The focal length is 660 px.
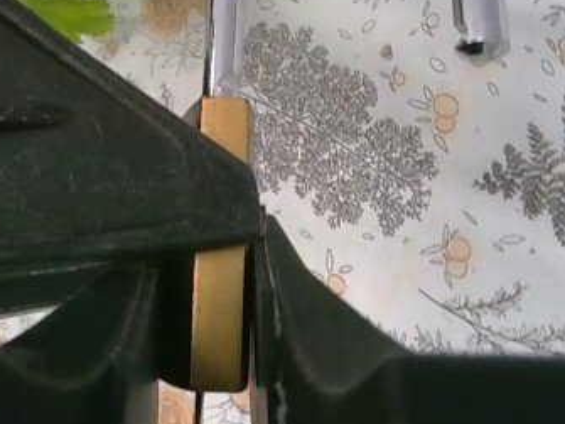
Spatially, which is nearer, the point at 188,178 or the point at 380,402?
the point at 380,402

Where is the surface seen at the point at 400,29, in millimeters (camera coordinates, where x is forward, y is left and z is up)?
(294, -52, 81)

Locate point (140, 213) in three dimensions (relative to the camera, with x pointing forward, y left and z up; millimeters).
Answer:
(104, 22, 0)

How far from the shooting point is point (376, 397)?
0.04 meters

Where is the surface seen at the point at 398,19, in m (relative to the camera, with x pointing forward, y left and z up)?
(0.294, -0.052, 0.086)

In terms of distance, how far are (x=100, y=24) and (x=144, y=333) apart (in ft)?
0.99

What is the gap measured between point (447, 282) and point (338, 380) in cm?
23.5

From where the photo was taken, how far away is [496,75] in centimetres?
27.2

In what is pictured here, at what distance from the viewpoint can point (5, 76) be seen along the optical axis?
10.2cm

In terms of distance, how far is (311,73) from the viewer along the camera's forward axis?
32.0 centimetres

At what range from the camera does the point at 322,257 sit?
0.32 m

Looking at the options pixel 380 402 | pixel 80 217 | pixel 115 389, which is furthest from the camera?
pixel 80 217

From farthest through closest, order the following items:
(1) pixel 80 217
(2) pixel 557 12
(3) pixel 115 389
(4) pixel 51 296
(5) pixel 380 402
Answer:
(2) pixel 557 12 > (4) pixel 51 296 > (1) pixel 80 217 > (3) pixel 115 389 > (5) pixel 380 402

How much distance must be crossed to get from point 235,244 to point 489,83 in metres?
0.19

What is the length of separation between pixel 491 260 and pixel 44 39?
0.716 ft

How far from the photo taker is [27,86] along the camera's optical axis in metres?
0.10

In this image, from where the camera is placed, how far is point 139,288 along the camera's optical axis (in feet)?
0.34

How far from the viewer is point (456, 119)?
282 mm

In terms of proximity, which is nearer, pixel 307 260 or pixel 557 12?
pixel 557 12

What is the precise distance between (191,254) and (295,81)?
224mm

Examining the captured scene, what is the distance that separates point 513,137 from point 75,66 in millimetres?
208

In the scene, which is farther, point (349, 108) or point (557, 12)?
point (349, 108)

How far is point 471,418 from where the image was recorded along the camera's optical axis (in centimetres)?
3.7
